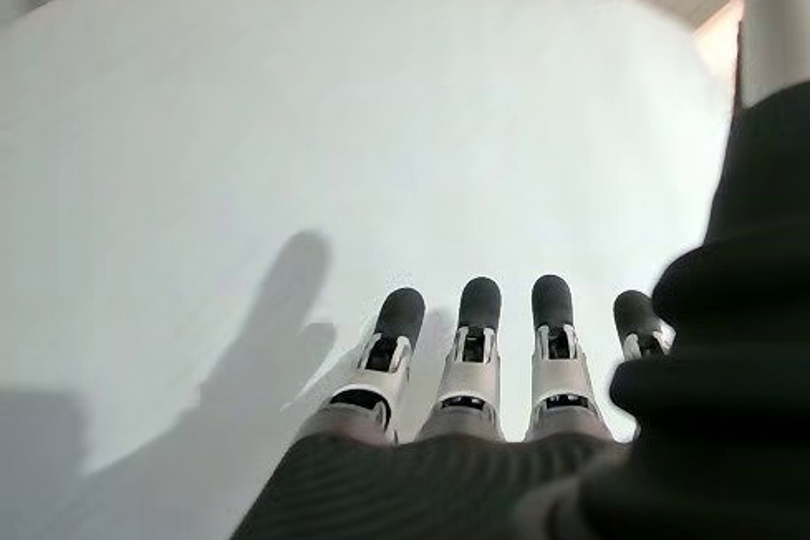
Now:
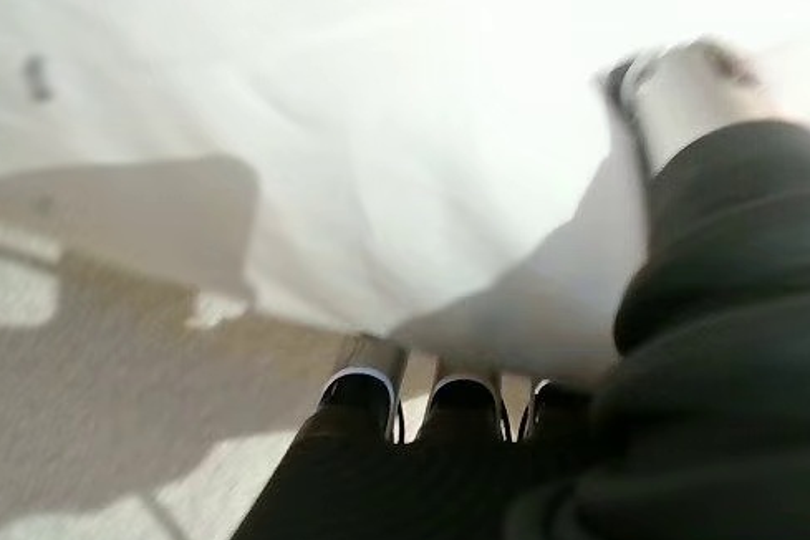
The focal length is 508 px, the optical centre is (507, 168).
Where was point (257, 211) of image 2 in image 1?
out of view
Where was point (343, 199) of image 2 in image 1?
out of view
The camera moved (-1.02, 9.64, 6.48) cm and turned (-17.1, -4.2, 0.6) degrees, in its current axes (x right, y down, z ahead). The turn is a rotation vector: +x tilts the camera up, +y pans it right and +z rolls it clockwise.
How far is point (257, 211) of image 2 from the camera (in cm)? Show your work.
Match in image 1: out of view, so can't triangulate
Estimated depth: about 13.2 cm
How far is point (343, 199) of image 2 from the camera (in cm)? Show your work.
Match in image 1: out of view, so can't triangulate
Estimated depth: about 13.1 cm
